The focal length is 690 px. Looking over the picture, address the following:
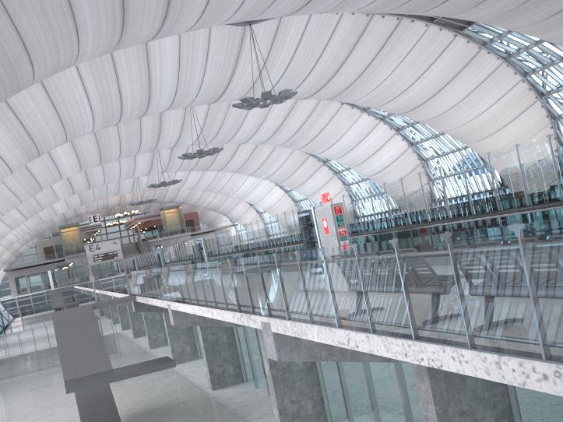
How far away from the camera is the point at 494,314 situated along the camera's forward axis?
19.0 feet

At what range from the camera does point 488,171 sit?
15.6m

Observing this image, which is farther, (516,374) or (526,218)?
(526,218)

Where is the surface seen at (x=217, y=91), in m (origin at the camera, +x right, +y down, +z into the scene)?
(-4.49, -8.36, 48.49)

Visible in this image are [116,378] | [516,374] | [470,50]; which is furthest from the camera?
[470,50]

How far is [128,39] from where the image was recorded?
3035cm

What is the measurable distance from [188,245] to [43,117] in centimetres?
1288

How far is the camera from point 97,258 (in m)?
30.2

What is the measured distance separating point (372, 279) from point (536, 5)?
3297cm

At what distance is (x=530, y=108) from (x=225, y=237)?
1094 inches

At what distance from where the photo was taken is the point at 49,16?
25.0m

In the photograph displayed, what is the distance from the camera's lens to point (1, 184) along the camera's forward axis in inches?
2247

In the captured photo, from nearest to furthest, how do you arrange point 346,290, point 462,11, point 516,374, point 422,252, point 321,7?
point 516,374
point 422,252
point 346,290
point 321,7
point 462,11

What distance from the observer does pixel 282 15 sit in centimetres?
3560

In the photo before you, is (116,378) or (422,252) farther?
(116,378)

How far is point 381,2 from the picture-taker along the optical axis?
35.6m

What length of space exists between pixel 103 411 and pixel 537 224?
78.5ft

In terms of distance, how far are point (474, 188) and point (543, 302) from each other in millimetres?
11331

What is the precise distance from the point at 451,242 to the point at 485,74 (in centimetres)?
4750

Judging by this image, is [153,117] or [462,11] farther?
[153,117]

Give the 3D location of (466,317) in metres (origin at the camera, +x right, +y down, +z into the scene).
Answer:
(1.63, 0.94, 6.17)

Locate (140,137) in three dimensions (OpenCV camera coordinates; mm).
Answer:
(-12801, -6674, 62319)

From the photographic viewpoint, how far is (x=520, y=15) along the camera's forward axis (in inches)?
1486
